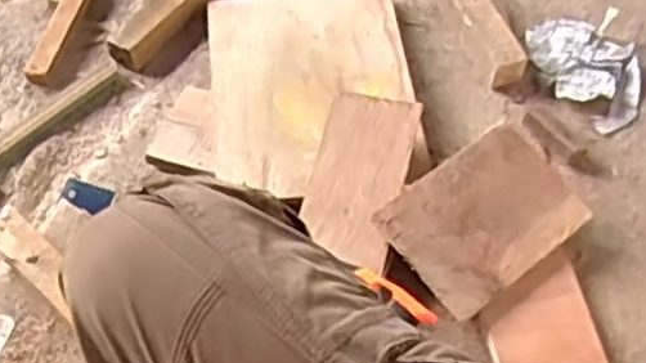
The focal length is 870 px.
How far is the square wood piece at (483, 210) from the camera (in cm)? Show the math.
Edge pixels: (419, 276), (554, 165)
True size ≈ 18.6 cm
Apparent size = √((554 − 419)² + (276 − 165)²) = 175 px
Depth = focal length × true size / apparent size = 870 × 18.6 / 175 = 92.5 cm
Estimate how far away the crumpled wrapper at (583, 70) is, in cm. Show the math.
Edge pixels: (527, 29), (636, 118)
True size ≈ 17.2 cm
Apparent size = √((636 − 527)² + (118 − 29)²) = 141 px
Depth = focal length × true size / apparent size = 870 × 17.2 / 141 = 106.1 cm
